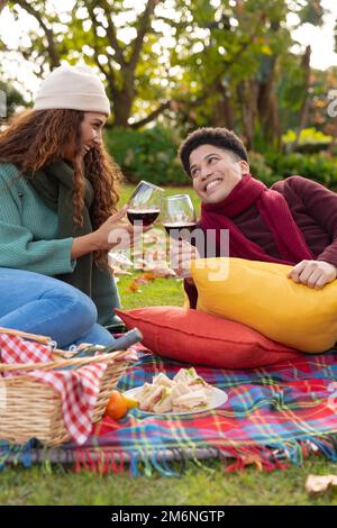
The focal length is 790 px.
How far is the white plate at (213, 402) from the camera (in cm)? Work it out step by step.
Edge pixels: (124, 394), (227, 394)
Real span ≈ 37.5 cm
Apparent span = 227 - 124 = 103 px
Depth = focal length * real span / apparent span = 790 * 37.5 / 103 = 287.6 cm
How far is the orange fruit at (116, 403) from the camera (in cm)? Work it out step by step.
Edge pixels: (116, 390), (116, 420)
Real span ≈ 9.9 cm
Apparent span = 420 - 390 = 30 px
Depth = focal length * real span / apparent span = 790 * 9.9 / 30 = 260.7 cm
